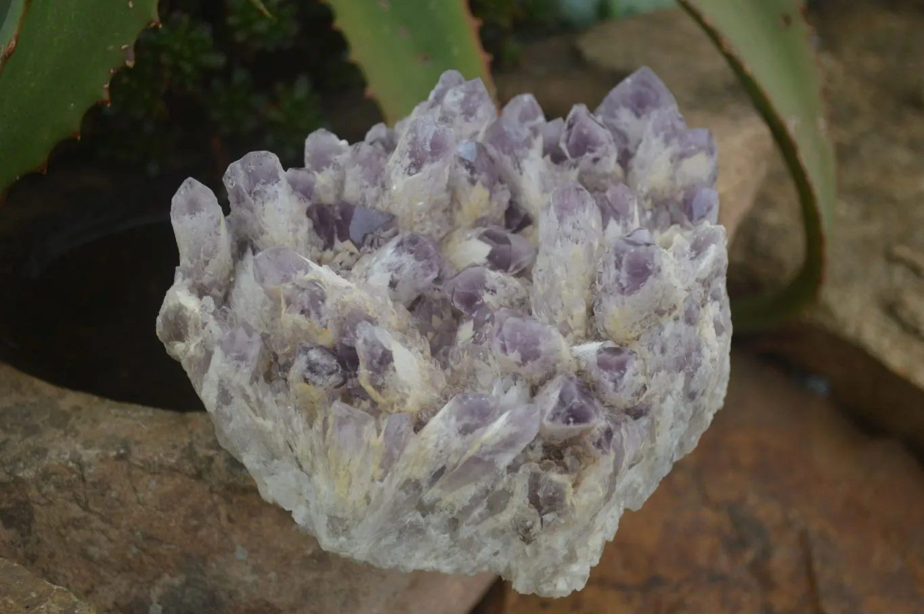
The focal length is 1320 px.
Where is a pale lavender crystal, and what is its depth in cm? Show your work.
Position in the image: (461, 327)
Opposite edges: (189, 373), (724, 276)
Apparent size = sqrt((724 - 189)**2 + (373 - 276)**2) = 544 px
Actual size ~ 13.5 cm
Distance = focal length * actual size / apparent size = 1320 * 13.5 / 544 = 32.8 cm
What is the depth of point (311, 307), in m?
0.31
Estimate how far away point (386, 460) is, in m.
0.31
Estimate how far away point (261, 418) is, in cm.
32.6
